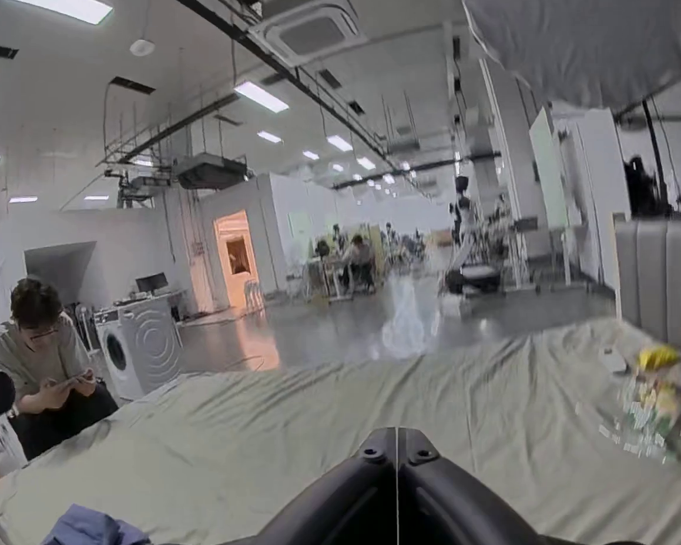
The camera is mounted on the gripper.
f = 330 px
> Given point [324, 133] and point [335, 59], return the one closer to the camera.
Point [335, 59].
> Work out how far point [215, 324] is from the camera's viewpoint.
Around 6.42 meters.
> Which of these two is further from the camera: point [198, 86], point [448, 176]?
Point [448, 176].
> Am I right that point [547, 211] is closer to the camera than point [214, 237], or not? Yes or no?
Yes.
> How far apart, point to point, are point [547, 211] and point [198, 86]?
Around 7.12 meters.
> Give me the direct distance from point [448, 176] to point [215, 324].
Around 6.09 meters.
